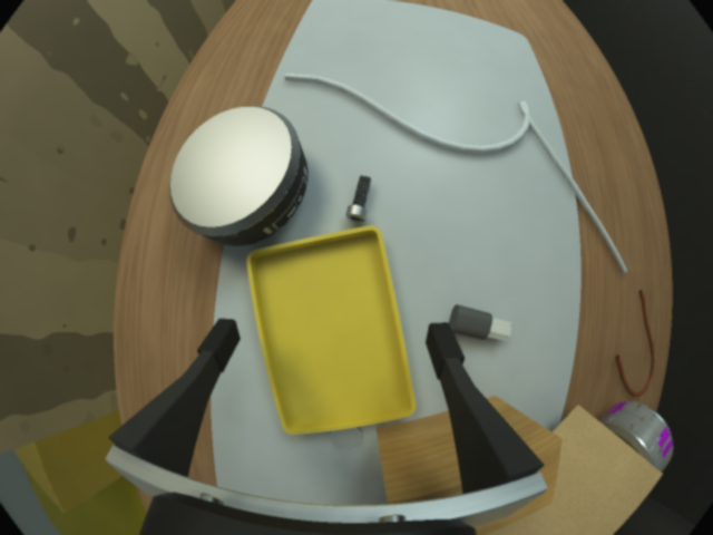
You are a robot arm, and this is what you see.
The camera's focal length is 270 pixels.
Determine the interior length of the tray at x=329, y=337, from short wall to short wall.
10.5 centimetres
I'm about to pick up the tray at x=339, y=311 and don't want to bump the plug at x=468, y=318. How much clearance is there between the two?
2.8 centimetres
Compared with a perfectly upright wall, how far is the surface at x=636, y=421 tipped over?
14 degrees
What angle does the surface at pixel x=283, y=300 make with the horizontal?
0 degrees
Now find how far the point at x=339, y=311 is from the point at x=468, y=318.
7.3 centimetres
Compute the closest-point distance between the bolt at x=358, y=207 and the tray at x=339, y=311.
0.5 centimetres
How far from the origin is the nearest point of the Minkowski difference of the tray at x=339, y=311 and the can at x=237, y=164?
0.6 centimetres
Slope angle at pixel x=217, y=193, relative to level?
0 degrees
